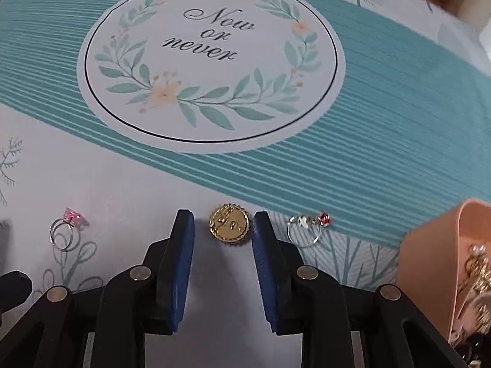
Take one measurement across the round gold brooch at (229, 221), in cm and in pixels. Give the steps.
Actual span ≈ 1.9 cm
Endpoints: (229, 203), (229, 244)
Span in the image = 244 - 203 = 41 px
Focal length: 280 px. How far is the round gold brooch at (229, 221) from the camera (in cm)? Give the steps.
Distance from the camera = focal length · actual span / span in the image = 280 · 1.9 / 41 = 13.0 cm
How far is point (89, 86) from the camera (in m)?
0.169
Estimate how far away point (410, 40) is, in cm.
20.9
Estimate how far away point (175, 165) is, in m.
0.144
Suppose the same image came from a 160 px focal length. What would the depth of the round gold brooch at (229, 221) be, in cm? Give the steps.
Distance from the camera = focal length · actual span / span in the image = 160 · 1.9 / 41 = 7.4 cm
